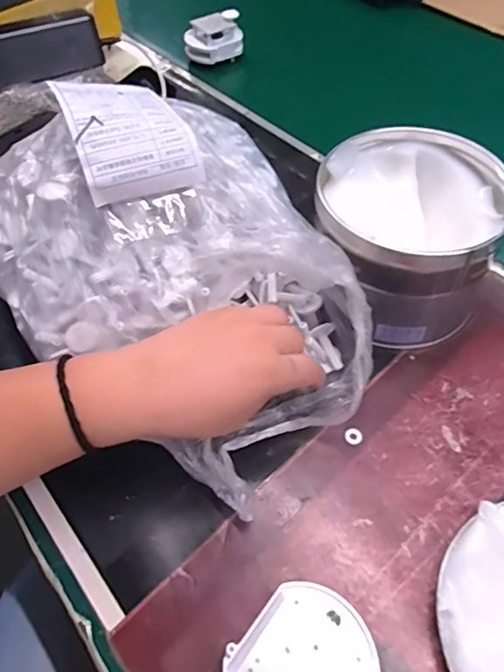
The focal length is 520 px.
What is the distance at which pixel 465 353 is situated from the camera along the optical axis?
375mm

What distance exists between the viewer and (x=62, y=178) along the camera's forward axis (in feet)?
1.025

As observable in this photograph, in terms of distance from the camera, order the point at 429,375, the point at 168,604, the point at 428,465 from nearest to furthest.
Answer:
the point at 168,604, the point at 428,465, the point at 429,375

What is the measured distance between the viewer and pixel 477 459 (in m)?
0.334

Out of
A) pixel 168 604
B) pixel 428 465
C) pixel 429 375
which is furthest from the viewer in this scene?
pixel 429 375

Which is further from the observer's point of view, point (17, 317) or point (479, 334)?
point (479, 334)

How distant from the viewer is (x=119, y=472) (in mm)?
336

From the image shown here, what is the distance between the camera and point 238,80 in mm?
646

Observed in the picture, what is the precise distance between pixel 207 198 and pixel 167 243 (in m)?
0.041

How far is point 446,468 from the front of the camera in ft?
1.089

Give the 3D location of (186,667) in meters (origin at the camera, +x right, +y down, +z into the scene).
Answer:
(-0.033, 0.167, 0.279)

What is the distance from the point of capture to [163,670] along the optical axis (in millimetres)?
279

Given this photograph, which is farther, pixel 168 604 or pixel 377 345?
pixel 377 345

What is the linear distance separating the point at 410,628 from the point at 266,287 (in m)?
0.216

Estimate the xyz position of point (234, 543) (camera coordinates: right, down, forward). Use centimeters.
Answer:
(-1.1, 11.9, 31.3)

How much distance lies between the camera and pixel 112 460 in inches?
13.34

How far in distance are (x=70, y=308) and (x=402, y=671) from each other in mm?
271

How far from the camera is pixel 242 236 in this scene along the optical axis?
321 mm

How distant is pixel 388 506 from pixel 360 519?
19mm

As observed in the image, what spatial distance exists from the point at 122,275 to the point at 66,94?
4.79 inches

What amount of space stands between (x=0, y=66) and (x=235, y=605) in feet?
1.660

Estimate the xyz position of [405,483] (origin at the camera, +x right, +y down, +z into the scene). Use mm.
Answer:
(94, 89, 328)
